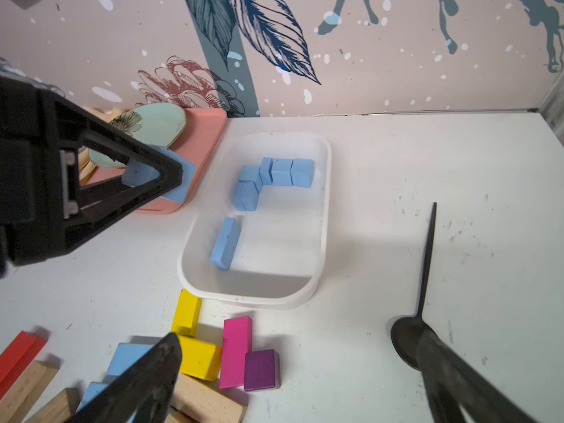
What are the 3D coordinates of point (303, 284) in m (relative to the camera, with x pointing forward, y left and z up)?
(0.293, -0.028, -0.084)

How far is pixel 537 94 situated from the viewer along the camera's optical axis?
0.398 m

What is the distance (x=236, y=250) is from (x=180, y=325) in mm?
105

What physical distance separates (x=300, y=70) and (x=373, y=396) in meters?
0.492

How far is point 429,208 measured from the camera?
1.058 ft

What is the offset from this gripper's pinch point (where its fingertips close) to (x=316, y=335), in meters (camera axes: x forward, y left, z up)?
(0.166, -0.031, -0.077)

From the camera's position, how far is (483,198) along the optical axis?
0.315 meters

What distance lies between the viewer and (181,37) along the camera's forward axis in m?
0.468

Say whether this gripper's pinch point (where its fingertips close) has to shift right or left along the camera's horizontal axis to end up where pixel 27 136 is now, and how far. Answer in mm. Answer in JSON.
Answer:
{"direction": "left", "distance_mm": 102}

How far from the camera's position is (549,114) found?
399 millimetres

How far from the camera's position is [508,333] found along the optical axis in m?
0.227

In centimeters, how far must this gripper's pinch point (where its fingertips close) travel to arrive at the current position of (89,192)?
15.3

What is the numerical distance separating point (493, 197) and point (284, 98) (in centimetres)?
40.9

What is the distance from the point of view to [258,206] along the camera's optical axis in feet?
1.226

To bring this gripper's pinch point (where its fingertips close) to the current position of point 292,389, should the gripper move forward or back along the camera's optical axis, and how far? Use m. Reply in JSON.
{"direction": "forward", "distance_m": 0.143}

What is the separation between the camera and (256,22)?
0.423 meters

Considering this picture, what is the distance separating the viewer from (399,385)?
0.223 m

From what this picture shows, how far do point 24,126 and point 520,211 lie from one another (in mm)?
461

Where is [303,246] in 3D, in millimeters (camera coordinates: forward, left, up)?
(322, -30, -44)

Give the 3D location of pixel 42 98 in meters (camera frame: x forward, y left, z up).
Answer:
(0.098, 0.092, 0.041)

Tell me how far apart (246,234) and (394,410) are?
250 millimetres

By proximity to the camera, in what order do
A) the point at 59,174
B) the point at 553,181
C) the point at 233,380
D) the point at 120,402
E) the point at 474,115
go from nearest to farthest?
the point at 120,402 < the point at 59,174 < the point at 233,380 < the point at 553,181 < the point at 474,115

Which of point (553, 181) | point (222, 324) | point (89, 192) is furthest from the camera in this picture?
point (553, 181)

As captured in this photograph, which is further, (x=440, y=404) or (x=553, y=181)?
(x=553, y=181)

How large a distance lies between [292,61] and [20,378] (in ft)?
1.843

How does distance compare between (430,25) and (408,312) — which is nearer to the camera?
(408,312)
